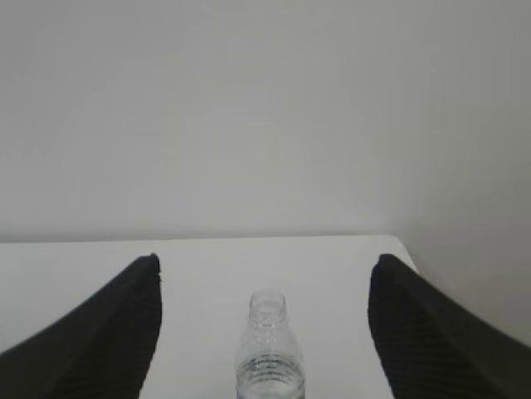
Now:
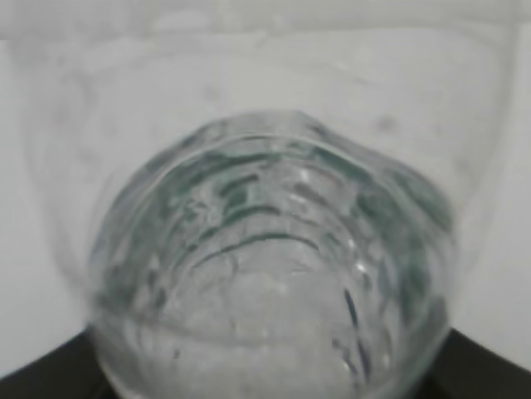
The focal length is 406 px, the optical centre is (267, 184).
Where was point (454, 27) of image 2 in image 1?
[323, 236]
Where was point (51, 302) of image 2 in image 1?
out of view
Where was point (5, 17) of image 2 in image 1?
[49, 225]
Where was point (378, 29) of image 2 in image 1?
[283, 237]
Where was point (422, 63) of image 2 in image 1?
[305, 261]
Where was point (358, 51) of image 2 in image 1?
[272, 252]
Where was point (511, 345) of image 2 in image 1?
out of view
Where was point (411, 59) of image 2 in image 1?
[299, 258]
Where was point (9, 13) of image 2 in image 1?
[53, 222]
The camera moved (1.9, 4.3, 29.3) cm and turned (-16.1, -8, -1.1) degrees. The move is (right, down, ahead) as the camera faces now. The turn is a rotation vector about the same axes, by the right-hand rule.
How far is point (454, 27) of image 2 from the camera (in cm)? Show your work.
In image 1: (323, 236)
Lens distortion: small
With the camera's turn undone = (323, 236) rotated by (16.1, 8, 1.1) degrees = (383, 122)
Disparity in y = 122 − 27 = 95 px
Pixels from centre = 122 − 184 = -62 px
Depth = (focal length × move down − pixels from centre × move ahead) / disparity = (406 × 4.3 − (-62) × 29.3) / 95 = (1745.8 − (-1816.6)) / 95 = 3562.4 / 95 = 37.5 cm
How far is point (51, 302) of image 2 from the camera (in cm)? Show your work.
In image 1: out of view, so can't triangulate
Depth ≈ 20.0 cm
